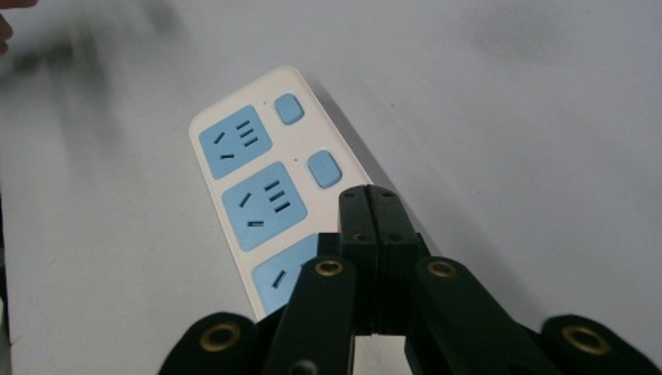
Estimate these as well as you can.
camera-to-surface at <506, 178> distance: 17cm
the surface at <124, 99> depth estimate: 26cm
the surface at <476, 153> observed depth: 17cm
